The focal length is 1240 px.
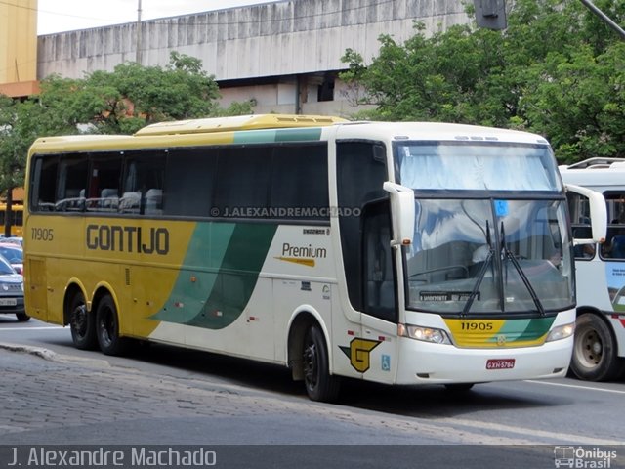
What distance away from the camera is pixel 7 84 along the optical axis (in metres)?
68.4

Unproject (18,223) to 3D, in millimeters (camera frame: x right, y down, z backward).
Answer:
(-17397, -664, -73500)

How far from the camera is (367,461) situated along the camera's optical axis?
29.7ft

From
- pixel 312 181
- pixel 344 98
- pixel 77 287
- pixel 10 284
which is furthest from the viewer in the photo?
pixel 344 98

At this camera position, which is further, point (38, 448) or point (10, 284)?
point (10, 284)

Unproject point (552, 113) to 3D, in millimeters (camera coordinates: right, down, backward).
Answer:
(5556, -2795, -28828)

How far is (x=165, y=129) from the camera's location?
18.6 metres

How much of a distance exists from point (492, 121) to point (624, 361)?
17.0m

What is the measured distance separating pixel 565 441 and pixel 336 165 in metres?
4.49

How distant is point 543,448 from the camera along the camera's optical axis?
10.4 meters

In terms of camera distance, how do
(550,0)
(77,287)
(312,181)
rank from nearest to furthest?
(312,181), (77,287), (550,0)

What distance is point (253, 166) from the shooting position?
15898 millimetres

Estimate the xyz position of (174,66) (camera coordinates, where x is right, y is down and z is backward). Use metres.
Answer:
(-6.37, -7.72, -57.34)

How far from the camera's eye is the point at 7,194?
64.7 meters

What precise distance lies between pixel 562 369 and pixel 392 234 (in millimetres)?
2494

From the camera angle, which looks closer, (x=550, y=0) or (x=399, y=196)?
(x=399, y=196)

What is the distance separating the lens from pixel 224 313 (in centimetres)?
1642

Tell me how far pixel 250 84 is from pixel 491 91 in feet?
88.2

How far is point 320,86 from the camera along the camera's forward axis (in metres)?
57.1

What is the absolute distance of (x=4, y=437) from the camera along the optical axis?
377 inches

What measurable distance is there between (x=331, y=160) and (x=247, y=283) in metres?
2.41

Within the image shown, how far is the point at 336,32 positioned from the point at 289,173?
39.4m

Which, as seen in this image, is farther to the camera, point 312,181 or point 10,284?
point 10,284
